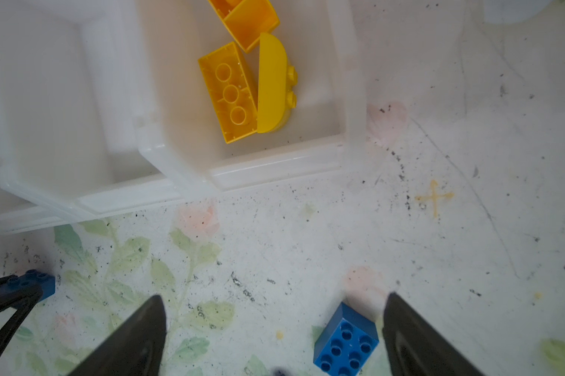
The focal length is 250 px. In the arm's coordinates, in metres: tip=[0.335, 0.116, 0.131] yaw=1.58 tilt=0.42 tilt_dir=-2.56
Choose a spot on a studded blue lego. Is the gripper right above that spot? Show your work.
Studded blue lego: pixel (35, 277)
Where the gripper would land: (309, 209)
Offset right in the picture ≈ -0.303 m
Offset up in the picture ≈ -0.091 m
Picture right, in the arm's axes = (cos(yaw), sin(yaw)) = (cos(1.58), sin(1.58)) = (-0.009, 1.000)
Picture up, in the arm's axes = (-sin(yaw), cos(yaw)) = (-1.000, -0.009)
Move = offset right × picture right + offset up × picture up = -0.303 × (-0.009, 1.000) + (-0.091) × (-1.000, -0.009) = (0.094, -0.302) m
New position = tip + move = (0.335, 0.116) + (0.094, -0.302) = (0.429, -0.186) m
Distance to move = √(0.094² + (-0.302)²) = 0.316 m
Lined up (within 0.02 m)? 0.316 ≥ 0.02, so no
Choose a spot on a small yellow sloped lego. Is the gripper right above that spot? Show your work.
Small yellow sloped lego: pixel (277, 73)
Where the gripper would land: (309, 209)
Offset right in the picture ≈ -0.020 m
Offset up in the picture ≈ 0.097 m
Picture right, in the arm's axes = (cos(yaw), sin(yaw)) = (cos(1.58), sin(1.58)) = (-0.009, 1.000)
Picture up, in the arm's axes = (-sin(yaw), cos(yaw)) = (-1.000, -0.009)
Move = offset right × picture right + offset up × picture up = -0.020 × (-0.009, 1.000) + 0.097 × (-1.000, -0.009) = (-0.097, -0.021) m
New position = tip + move = (0.335, 0.116) + (-0.097, -0.021) = (0.238, 0.095) m
Distance to move = √((-0.097)² + (-0.021)²) = 0.099 m
Lined up (within 0.02 m)? 0.099 ≥ 0.02, so no
